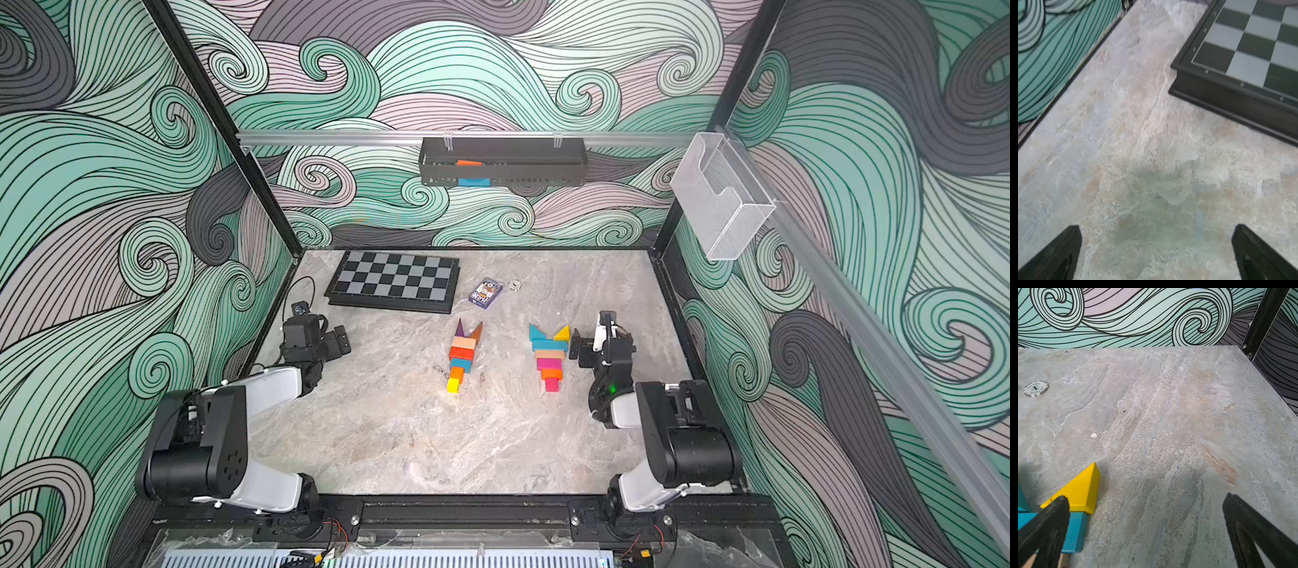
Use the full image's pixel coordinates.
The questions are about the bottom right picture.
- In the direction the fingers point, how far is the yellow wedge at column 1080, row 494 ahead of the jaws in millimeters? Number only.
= 42
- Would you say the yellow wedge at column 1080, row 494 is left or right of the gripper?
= left
